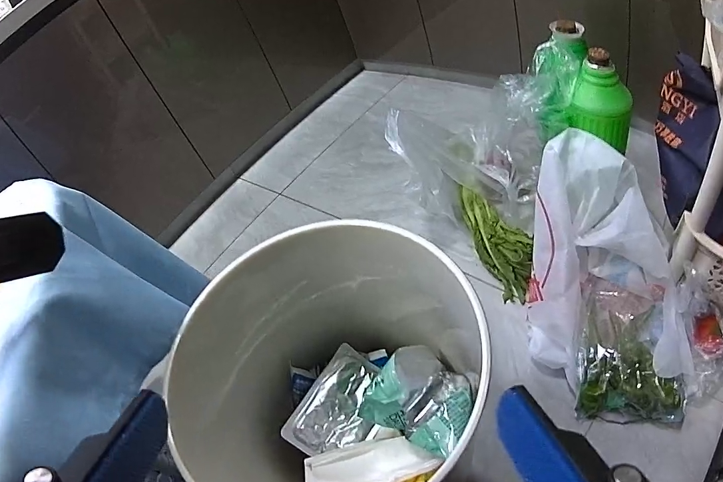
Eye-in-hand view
<question>Tell me which of the tissue seen at (367, 471) and the white bag seen at (592, 231) is more distant from the lens.
1) the white bag
2) the tissue</question>
<answer>1</answer>
<question>Along the viewing direction, how far away is the foil packet seen at (333, 404)?
1) 0.081 metres
2) 0.330 metres
3) 0.163 metres
4) 0.667 metres</question>
<answer>2</answer>
<question>open gripper how much for the foil packet seen at (333, 404)?
1) 0.031 metres
2) 0.060 metres</question>
<answer>2</answer>
